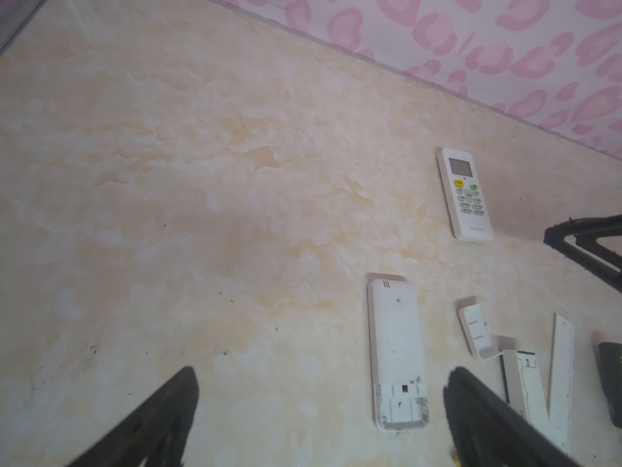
Query: What is the direct line distance between the surface at <479, 299> and the surface at <216, 171>? In centimeters, please. Answer in JSON.
Result: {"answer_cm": 34.3}
Query: How far is the surface at <273, 381> located from the surface at <150, 411>? In centimeters, please. Answer in JSON.
Result: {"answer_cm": 17.5}
Query: Find the distance between the surface at <174, 135> and the camera. In centimeters, please. Answer in JSON.
Result: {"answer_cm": 28.9}
Query: How far off is the surface at <172, 365> from whoever took this picture? In centimeters, please. Answer in JSON.
Result: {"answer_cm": 21.7}
Query: Please give distance of the surface at <174, 135> from the surface at <318, 141>. In centimeters, please. Answer in JSON.
Result: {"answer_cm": 16.5}
Query: Say the depth of the surface at <150, 411>. In centimeters, please. Answer in JSON.
Result: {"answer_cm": 7.3}
Query: Looking at this photo, would you say the surface at <318, 141> is nearer to the camera than the surface at <273, 381>? Answer in JSON.
Result: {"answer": false}
